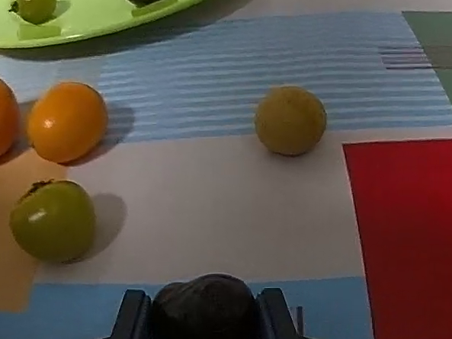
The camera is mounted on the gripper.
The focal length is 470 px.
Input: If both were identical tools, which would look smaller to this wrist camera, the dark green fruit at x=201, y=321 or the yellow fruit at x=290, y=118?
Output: the yellow fruit
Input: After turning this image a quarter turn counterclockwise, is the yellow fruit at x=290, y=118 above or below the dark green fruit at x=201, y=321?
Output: above
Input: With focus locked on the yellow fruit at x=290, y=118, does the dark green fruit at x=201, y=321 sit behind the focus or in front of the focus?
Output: in front of the focus
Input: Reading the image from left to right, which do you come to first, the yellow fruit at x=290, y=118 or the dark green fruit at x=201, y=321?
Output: the dark green fruit
